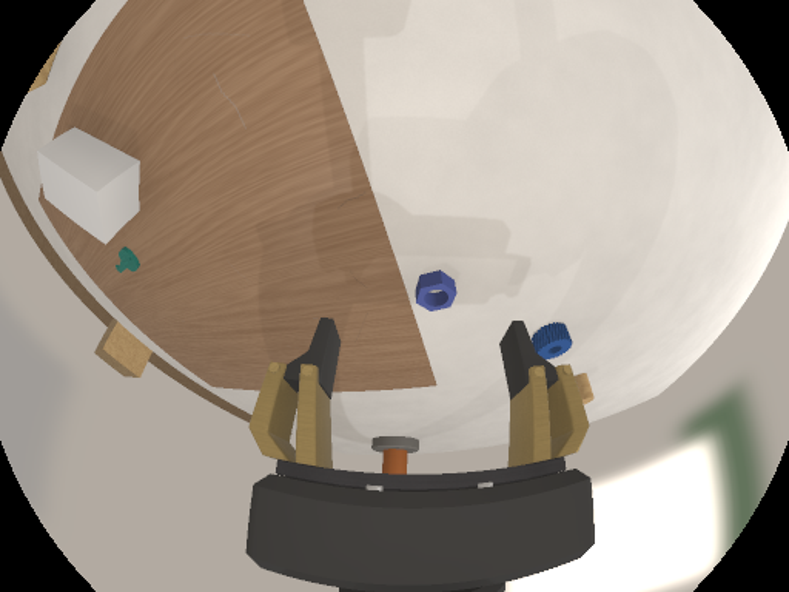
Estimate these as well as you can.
> For alignment with the key at (127,261), is a left correction of the hand required?
Yes
> What's the fingertip-to-target distance if the target is point (329,79)?
11.5 centimetres
> sideways move needed to align with the nut at (435,298)?
Right 0.8 centimetres
> How far am I from the gear at (552,338), measured at the fingertips?
10.4 centimetres
> Tell me the sideways offset of the cylinder at (584,387) relative to the end effector.
Right 19.5 centimetres
> How far is point (611,222) laterally from where the fingertips are?
Right 10.0 centimetres
